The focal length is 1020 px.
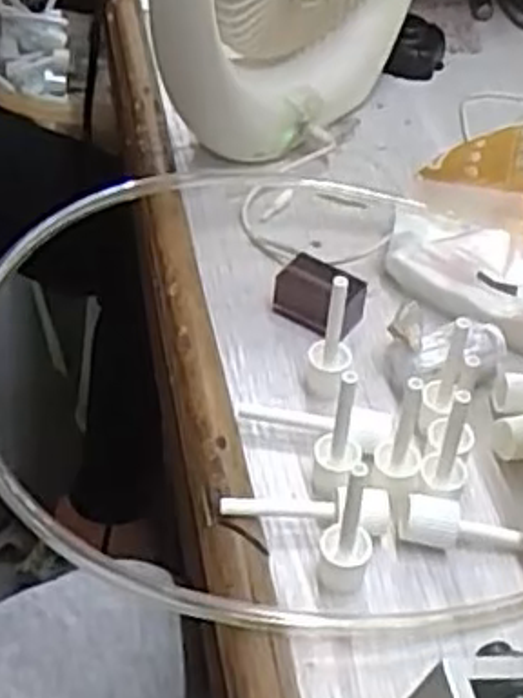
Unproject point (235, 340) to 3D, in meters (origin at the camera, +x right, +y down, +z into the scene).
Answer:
(-0.012, -0.004, 0.475)

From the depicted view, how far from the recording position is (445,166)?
0.514m

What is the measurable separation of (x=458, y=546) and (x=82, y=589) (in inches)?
6.21

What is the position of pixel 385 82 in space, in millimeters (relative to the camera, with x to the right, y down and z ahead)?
(80, -171, 637)

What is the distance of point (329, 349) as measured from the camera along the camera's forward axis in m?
0.451

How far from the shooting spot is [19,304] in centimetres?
128.0

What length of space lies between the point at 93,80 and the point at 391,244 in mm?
542

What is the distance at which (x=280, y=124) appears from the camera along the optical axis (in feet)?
1.830

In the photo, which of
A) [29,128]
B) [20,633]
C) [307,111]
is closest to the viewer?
[20,633]

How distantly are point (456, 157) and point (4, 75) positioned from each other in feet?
1.903

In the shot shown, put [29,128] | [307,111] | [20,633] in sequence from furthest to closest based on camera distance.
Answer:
[29,128] > [307,111] > [20,633]

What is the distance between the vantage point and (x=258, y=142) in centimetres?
56.5

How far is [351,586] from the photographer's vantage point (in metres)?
0.389

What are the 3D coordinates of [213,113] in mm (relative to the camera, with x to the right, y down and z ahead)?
(-27, -131, 557)

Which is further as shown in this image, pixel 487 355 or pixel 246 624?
pixel 487 355

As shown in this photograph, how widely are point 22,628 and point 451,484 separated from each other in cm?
18.3

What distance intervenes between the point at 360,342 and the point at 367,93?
221 millimetres

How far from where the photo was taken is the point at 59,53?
956 millimetres

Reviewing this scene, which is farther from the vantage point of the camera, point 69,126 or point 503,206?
point 69,126

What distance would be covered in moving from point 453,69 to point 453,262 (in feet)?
0.781

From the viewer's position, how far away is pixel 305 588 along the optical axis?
1.275ft

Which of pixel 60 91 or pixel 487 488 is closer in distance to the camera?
pixel 487 488

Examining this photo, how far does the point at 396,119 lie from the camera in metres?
0.620
